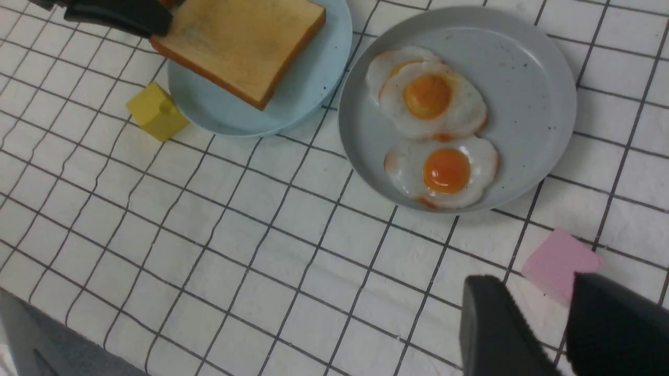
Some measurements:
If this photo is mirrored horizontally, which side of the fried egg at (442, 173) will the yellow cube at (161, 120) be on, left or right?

right

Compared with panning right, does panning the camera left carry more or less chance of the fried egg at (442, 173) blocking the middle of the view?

less

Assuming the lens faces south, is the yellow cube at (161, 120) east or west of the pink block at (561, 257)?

east

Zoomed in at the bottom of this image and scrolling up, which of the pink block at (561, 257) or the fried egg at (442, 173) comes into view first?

the pink block

